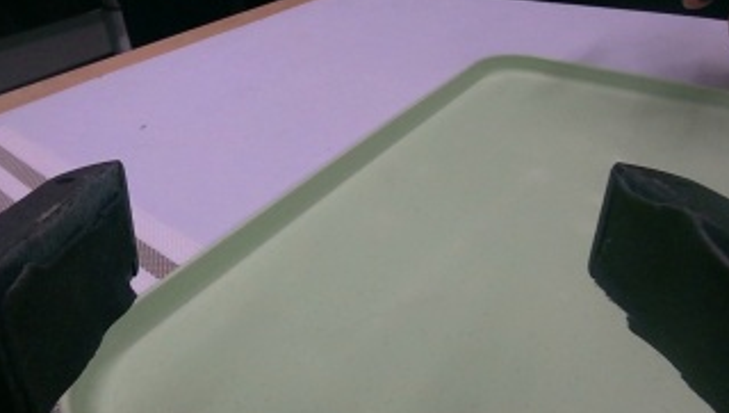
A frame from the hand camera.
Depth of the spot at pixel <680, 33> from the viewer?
469 millimeters
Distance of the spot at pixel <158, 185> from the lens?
270 millimeters
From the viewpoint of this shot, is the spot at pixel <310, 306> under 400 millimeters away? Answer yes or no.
yes
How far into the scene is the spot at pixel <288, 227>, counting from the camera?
233 millimeters
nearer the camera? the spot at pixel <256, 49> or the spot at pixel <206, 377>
the spot at pixel <206, 377>
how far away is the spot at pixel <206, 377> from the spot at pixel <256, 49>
363 millimeters
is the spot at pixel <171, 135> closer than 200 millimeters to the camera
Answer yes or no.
no
